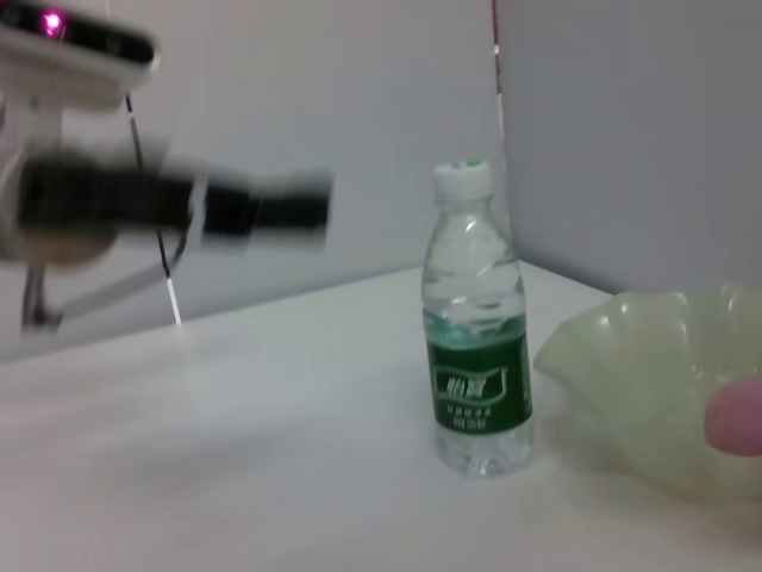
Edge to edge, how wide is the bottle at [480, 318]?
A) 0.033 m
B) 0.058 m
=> B
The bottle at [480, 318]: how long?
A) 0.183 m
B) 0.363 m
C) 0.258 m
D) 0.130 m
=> A
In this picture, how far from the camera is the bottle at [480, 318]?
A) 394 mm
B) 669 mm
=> A
